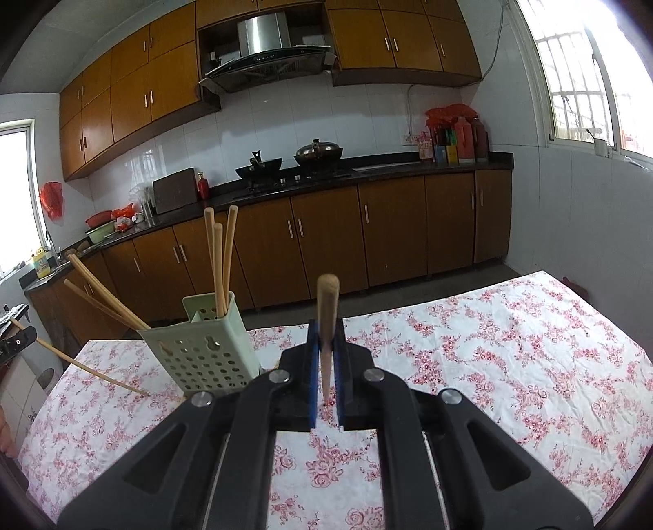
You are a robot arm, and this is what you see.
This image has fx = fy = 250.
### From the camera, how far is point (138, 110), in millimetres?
1150 millimetres, roughly.

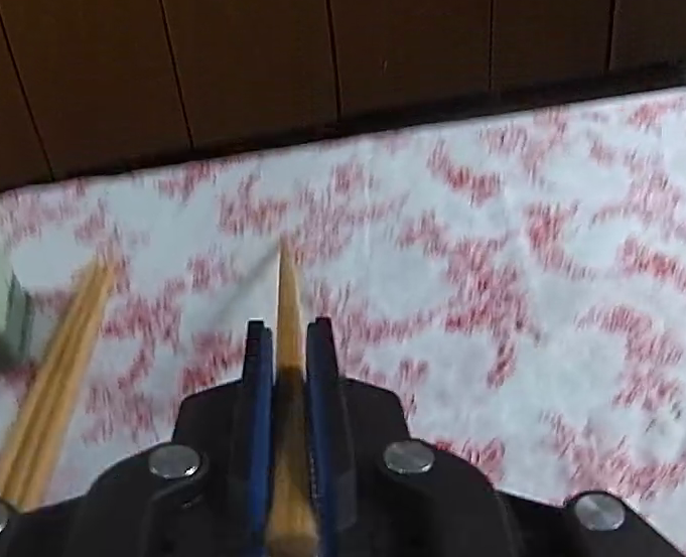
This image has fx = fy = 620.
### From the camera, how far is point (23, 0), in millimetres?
1144 millimetres, roughly.

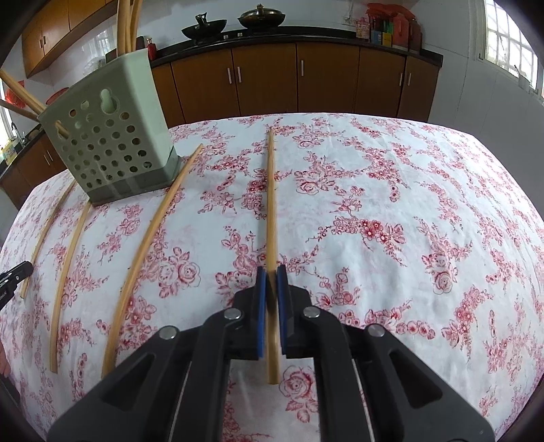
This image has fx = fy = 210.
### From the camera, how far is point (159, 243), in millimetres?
154 millimetres, roughly.

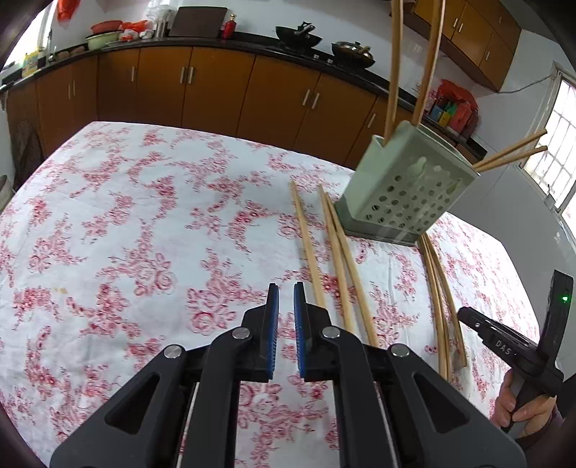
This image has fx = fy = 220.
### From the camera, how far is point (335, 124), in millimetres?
1256 millimetres, roughly.

